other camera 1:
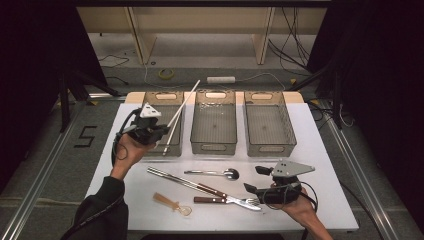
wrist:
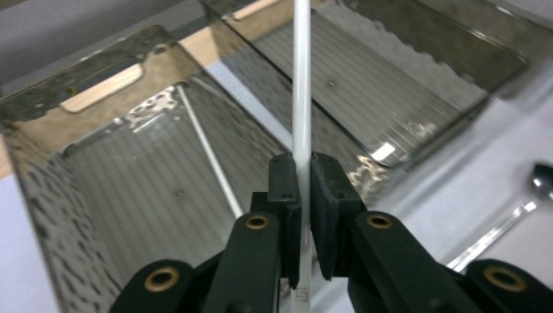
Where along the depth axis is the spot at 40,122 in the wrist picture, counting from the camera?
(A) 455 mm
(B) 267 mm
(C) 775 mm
B
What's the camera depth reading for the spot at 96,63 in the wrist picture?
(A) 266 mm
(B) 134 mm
A
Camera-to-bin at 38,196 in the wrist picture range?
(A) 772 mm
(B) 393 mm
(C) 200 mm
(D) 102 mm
C
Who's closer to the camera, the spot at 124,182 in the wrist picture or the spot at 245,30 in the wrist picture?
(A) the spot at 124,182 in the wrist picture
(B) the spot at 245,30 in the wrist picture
A
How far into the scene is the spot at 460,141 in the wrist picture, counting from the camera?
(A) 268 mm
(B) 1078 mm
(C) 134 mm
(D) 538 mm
A
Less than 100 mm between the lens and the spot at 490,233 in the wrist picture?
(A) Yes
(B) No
B
